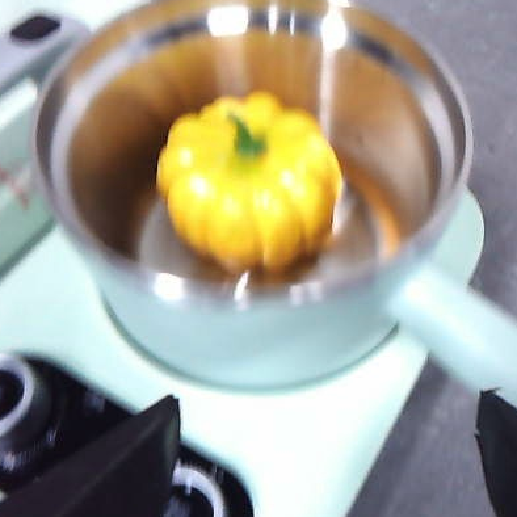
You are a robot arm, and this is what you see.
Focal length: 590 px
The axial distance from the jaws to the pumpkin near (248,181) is 13.9 cm.
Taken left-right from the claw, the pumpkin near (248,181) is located 3.3 cm left.
